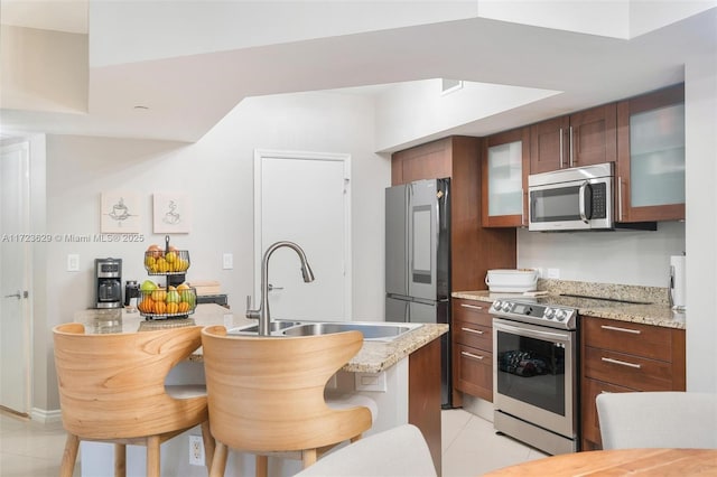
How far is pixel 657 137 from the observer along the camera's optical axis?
3.31 metres

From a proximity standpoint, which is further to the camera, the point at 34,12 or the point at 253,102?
the point at 253,102

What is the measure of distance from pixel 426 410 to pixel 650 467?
1.21m

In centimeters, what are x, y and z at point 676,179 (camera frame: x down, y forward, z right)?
(-32, 322, 170)

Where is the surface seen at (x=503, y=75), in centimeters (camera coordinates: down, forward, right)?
(-83, 306, 74)

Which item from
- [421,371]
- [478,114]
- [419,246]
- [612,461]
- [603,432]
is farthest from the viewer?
[419,246]

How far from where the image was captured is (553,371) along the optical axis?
11.7 ft

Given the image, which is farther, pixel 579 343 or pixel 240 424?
pixel 579 343

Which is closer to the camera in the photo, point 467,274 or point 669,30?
point 669,30

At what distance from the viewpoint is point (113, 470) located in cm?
280

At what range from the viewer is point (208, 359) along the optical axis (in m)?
2.00

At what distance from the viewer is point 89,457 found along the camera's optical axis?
9.18ft

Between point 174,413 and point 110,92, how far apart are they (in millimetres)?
1915

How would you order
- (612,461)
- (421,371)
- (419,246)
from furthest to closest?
(419,246) > (421,371) > (612,461)

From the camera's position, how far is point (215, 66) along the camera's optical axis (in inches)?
111

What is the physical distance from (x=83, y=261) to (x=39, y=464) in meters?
1.56

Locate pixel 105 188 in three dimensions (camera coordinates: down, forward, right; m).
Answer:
(-0.39, 4.66, -1.96)

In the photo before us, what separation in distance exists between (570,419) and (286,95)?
11.2 feet

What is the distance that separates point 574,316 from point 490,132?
1.71 meters

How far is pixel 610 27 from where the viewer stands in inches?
99.9

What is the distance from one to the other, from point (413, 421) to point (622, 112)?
227 centimetres

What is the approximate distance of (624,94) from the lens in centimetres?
340

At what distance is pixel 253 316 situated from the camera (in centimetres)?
261
